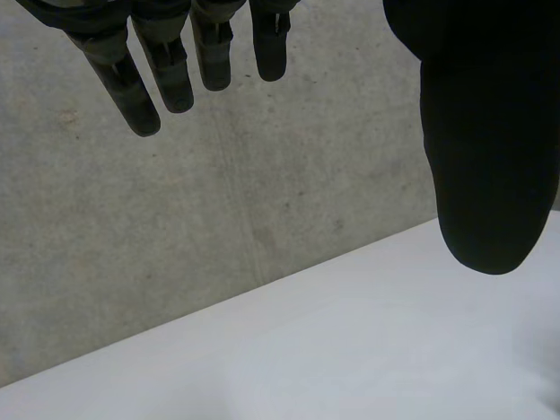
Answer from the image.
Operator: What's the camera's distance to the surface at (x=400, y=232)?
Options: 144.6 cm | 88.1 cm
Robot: 88.1 cm
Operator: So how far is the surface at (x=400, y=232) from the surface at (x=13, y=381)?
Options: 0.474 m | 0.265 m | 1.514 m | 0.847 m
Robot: 0.847 m
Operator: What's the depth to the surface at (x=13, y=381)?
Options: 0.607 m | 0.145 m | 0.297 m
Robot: 0.607 m
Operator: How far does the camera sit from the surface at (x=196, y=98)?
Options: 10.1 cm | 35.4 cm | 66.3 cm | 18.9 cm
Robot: 66.3 cm
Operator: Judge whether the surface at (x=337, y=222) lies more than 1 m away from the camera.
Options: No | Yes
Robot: No
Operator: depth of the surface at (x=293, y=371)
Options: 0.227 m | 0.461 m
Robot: 0.461 m
